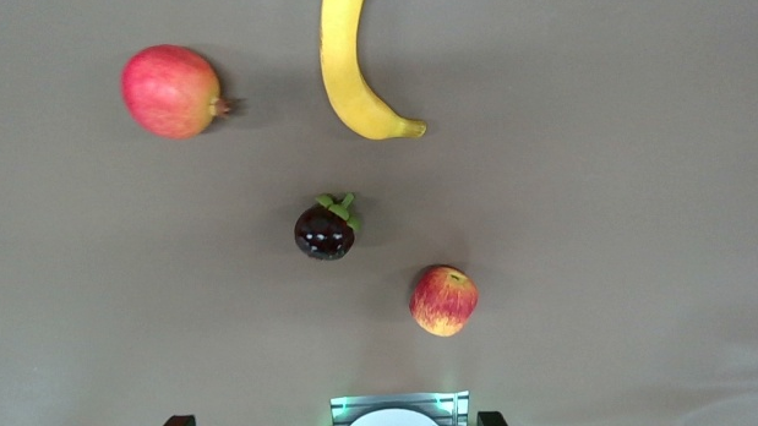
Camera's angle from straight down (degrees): 27
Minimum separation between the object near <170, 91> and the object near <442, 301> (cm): 25.9
